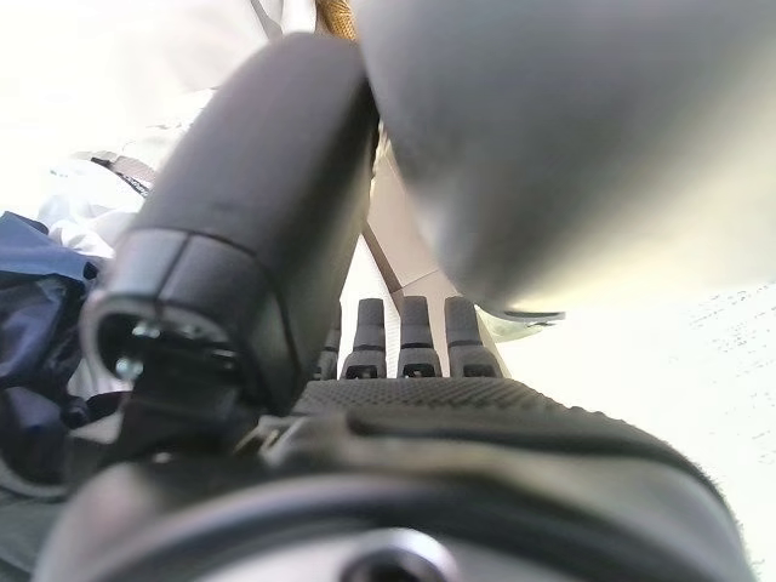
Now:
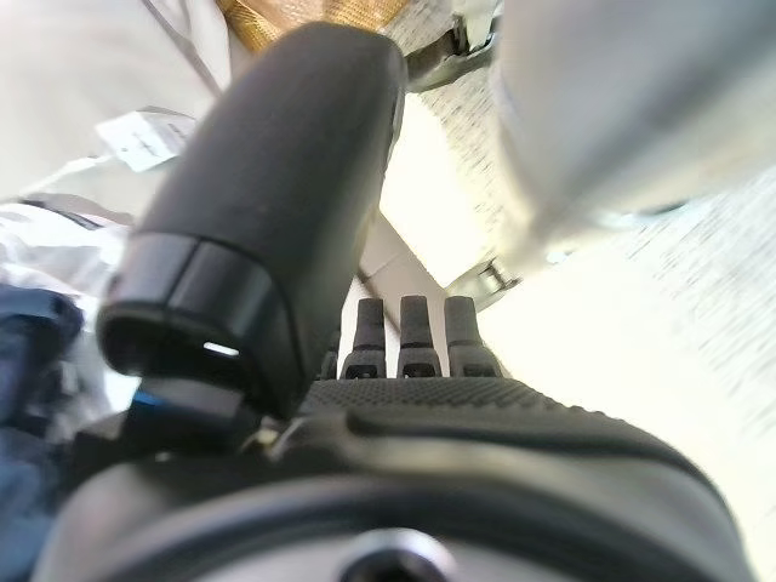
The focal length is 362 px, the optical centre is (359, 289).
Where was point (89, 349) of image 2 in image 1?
hidden
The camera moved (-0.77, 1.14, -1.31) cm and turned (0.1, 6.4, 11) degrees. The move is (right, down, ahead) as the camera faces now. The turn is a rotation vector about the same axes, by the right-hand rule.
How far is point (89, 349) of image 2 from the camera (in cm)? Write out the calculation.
Same point in image 1: hidden, so can't triangulate
Depth by eye ≈ 29.1 cm
